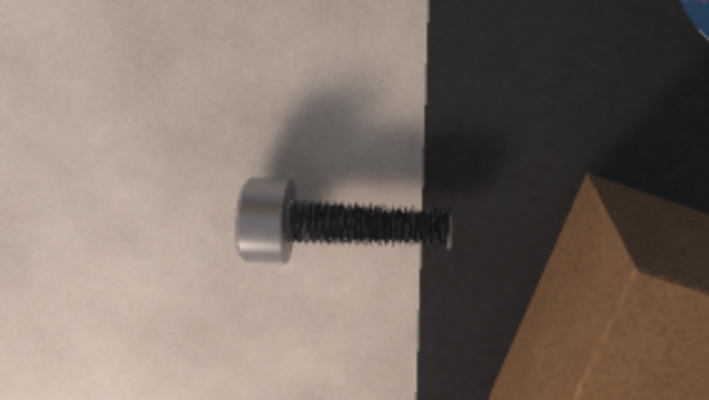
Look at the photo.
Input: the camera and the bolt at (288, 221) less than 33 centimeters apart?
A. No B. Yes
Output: B
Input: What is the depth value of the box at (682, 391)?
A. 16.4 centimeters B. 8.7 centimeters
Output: A
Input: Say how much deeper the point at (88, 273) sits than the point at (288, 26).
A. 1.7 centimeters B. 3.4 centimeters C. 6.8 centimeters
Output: B
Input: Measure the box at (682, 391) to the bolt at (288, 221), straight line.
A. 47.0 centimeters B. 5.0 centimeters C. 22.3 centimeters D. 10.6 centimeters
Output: D
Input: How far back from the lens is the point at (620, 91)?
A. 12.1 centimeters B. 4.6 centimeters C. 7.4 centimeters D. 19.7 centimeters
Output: D
